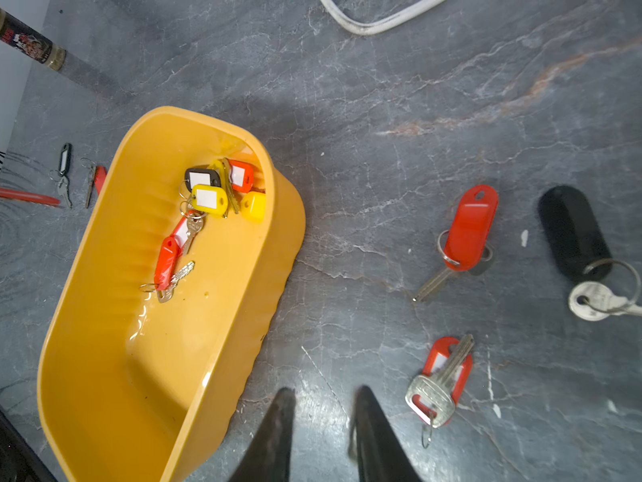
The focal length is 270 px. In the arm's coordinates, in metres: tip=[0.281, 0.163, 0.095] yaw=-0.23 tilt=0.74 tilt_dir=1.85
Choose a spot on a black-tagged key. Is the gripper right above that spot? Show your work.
Black-tagged key: at (573, 235)
Going straight down, the gripper lands at: (381, 346)
Offset right in the image ≈ 0.103 m
Offset up in the image ≈ 0.061 m
Image right, in the arm's axes = (cos(yaw), sin(yaw)) = (cos(-0.23), sin(-0.23)) = (0.974, -0.228)
Image up, in the arm's axes = (-sin(yaw), cos(yaw)) = (0.228, 0.974)
Move = offset right * image right + offset up * image up = 0.103 * (0.974, -0.228) + 0.061 * (0.228, 0.974) = (0.114, 0.036) m
Goal = tip + move = (0.281, 0.163) + (0.114, 0.036) = (0.395, 0.199) m
Distance to move = sqrt(0.114^2 + 0.036^2) = 0.120 m
Lined up (within 0.02 m)? 0.120 >= 0.02, so no
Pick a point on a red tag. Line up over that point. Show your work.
Red tag: at (469, 229)
Going straight down, the gripper lands at: (381, 346)
Offset right in the image ≈ 0.055 m
Offset up in the image ≈ 0.065 m
Image right, in the arm's axes = (cos(yaw), sin(yaw)) = (cos(-0.23), sin(-0.23)) = (0.974, -0.228)
Image up, in the arm's axes = (-sin(yaw), cos(yaw)) = (0.228, 0.974)
Move = offset right * image right + offset up * image up = 0.055 * (0.974, -0.228) + 0.065 * (0.228, 0.974) = (0.068, 0.051) m
Goal = tip + move = (0.281, 0.163) + (0.068, 0.051) = (0.349, 0.214) m
Distance to move = sqrt(0.068^2 + 0.051^2) = 0.085 m
Lined up before the move (within 0.02 m)? 0.085 >= 0.02, so no
